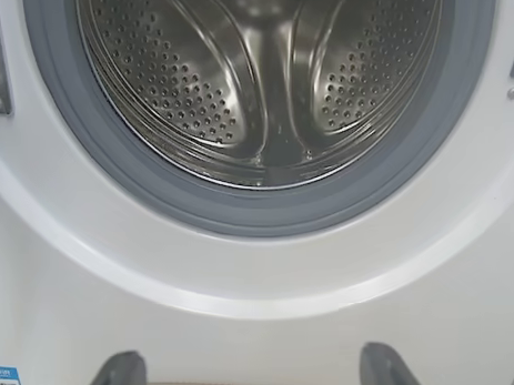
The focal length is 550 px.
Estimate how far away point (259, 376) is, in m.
0.54
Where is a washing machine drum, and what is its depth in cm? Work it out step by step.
Position in the image: (260, 58)
Endpoints: (37, 56), (482, 56)
Size in the image = 482 - 37 = 445 px
Physical size ≈ 31.5 cm
Distance from the camera = focal length × physical size / size in the image = 550 × 31.5 / 445 = 38.9 cm
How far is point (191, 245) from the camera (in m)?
0.48
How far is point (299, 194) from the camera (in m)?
0.46
